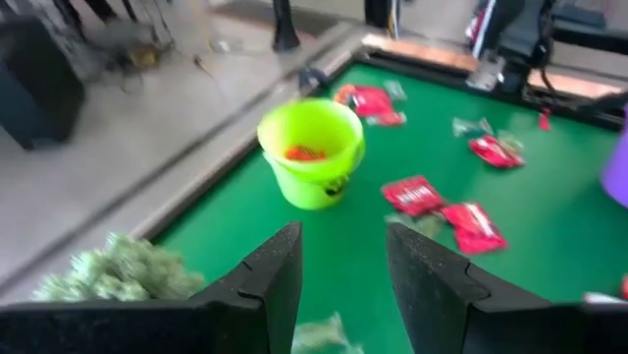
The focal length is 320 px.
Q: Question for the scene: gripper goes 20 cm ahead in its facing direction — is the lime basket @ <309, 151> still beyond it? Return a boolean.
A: True
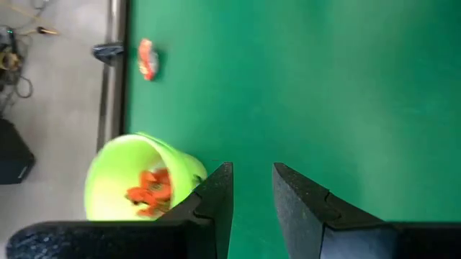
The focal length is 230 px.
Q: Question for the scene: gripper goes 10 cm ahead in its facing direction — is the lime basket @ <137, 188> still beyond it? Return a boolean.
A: True
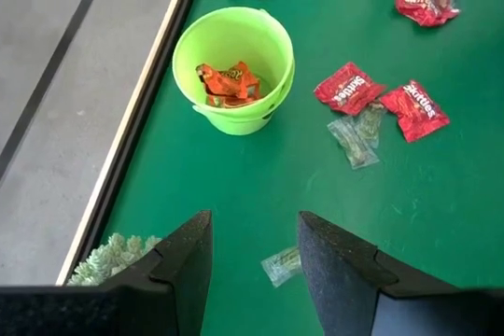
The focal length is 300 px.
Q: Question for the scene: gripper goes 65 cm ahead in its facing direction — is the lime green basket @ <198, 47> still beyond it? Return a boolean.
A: False
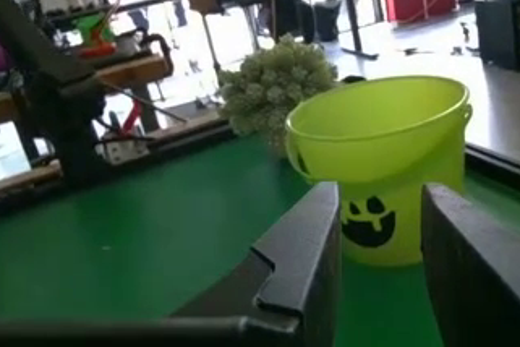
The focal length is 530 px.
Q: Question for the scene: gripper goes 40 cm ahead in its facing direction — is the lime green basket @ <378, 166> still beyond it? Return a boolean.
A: False
